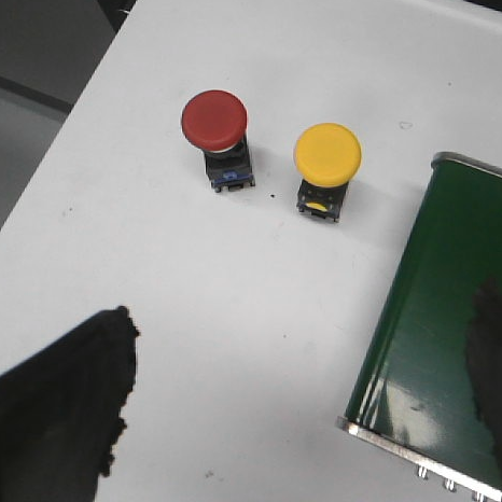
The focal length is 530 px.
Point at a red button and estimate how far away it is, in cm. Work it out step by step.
Pixel: (214, 116)
Endpoints: (181, 121), (247, 121)
Size in pixels = 247 − 181 = 66 px
Real size ≈ 3.8 cm
Depth = focal length × real size ÷ size in pixels = 530 × 3.8 ÷ 66 = 30.5 cm
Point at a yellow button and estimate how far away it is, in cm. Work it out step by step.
Pixel: (326, 149)
Endpoints: (294, 155), (360, 155)
Size in pixels = 360 − 294 = 66 px
Real size ≈ 3.7 cm
Depth = focal length × real size ÷ size in pixels = 530 × 3.7 ÷ 66 = 29.7 cm
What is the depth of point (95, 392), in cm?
9.7
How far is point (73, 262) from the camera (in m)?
0.357
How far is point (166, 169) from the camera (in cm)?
37.6
